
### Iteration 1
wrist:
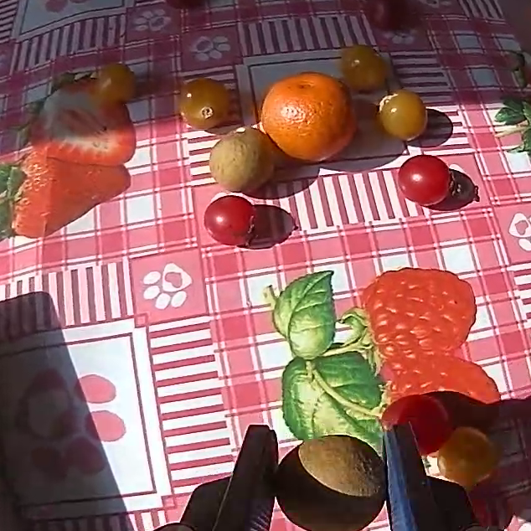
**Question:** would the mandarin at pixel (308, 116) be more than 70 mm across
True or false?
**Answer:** false

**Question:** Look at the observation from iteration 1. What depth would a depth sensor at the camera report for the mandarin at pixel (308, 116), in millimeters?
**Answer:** 188 mm


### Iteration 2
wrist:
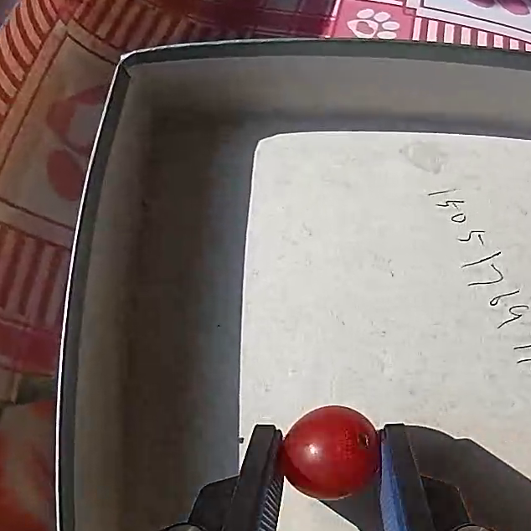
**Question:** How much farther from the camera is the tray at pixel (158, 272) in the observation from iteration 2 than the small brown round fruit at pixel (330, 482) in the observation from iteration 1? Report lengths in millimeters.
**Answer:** 41 mm

